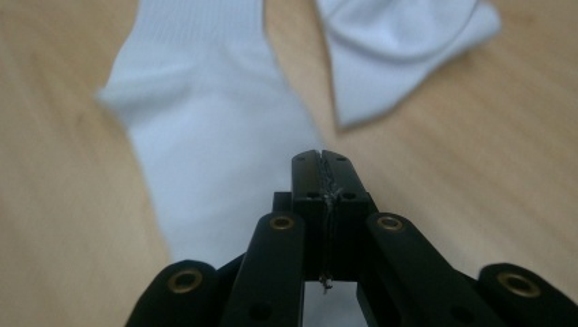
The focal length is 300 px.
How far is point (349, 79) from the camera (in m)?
0.15
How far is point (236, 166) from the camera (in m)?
0.14
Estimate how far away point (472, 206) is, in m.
0.14
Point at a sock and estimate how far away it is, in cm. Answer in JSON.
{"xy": [394, 37], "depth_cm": 15.1}
